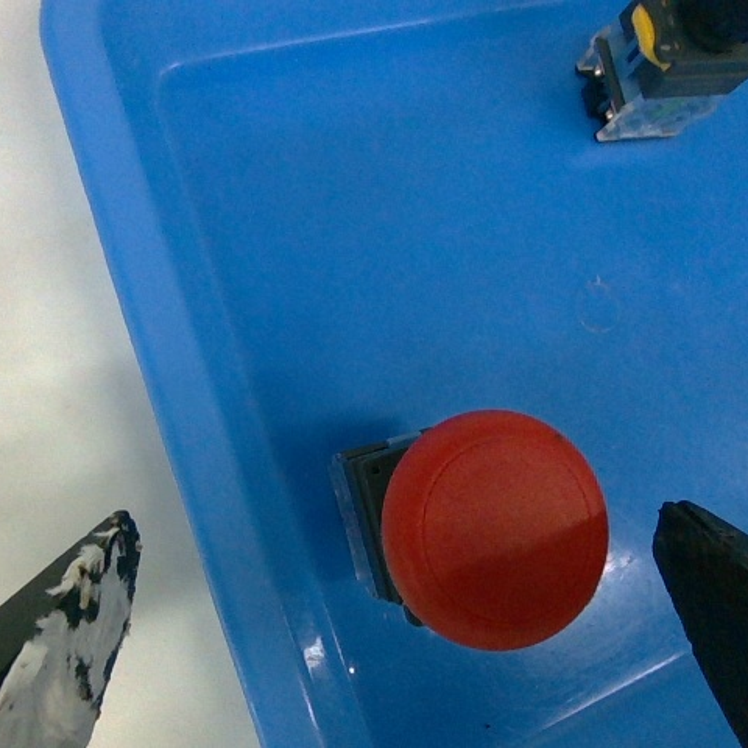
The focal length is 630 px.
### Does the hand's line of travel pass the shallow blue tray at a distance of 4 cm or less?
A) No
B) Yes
A) No

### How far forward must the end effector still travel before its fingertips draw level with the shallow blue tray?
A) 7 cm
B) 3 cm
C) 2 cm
A) 7 cm

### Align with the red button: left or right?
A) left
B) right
B) right

